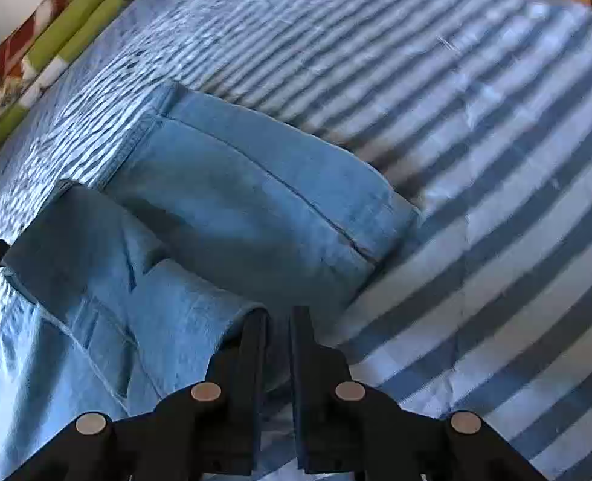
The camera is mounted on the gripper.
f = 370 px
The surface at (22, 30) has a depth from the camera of 0.842 metres.
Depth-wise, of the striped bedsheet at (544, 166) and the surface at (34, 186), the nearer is the striped bedsheet at (544, 166).
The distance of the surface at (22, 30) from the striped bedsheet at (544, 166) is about 1.383 metres.
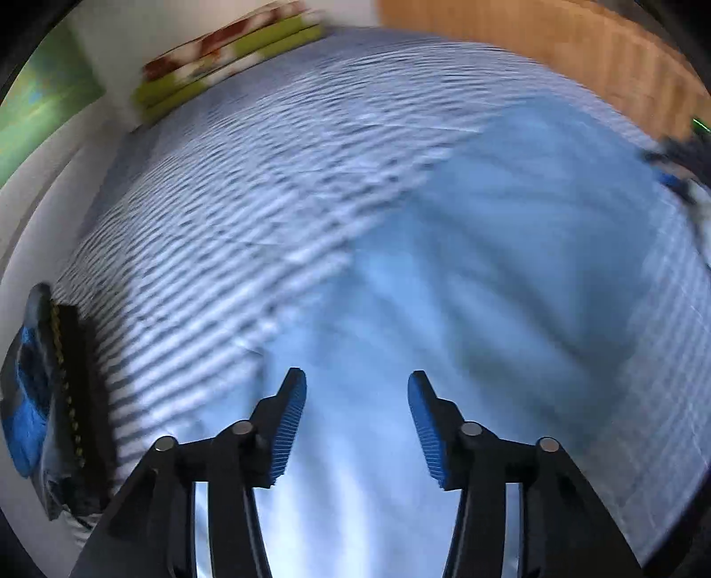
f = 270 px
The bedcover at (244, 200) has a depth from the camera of 0.308 metres.
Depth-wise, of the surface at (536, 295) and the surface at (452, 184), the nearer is the surface at (536, 295).
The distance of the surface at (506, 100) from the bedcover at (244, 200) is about 0.407 metres.
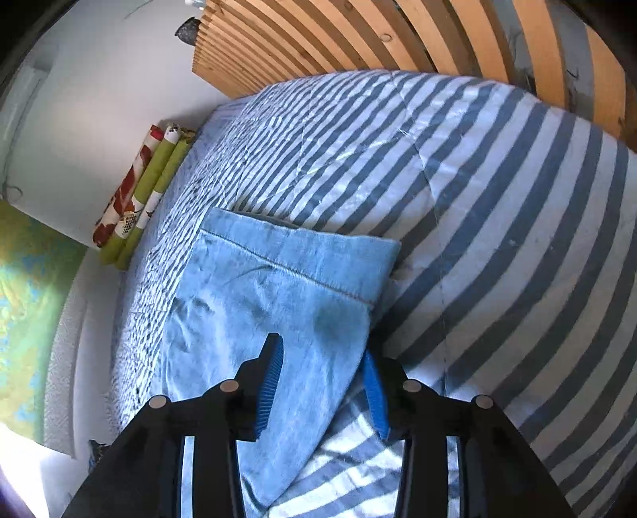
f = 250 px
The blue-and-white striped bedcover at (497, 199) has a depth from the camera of 0.109 metres.
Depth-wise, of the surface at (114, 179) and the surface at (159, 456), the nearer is the surface at (159, 456).
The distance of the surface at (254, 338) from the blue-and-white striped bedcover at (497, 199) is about 0.192 metres.
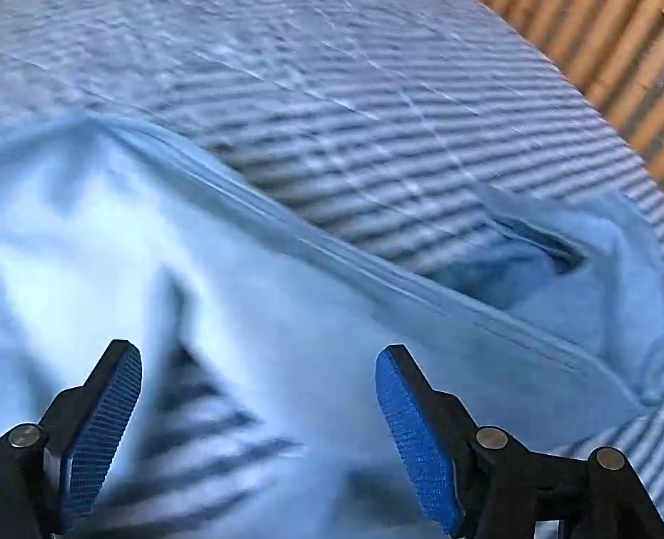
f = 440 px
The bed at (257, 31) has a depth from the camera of 0.434 metres.
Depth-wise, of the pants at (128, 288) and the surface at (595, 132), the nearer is the pants at (128, 288).
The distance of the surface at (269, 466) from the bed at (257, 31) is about 0.433 metres.
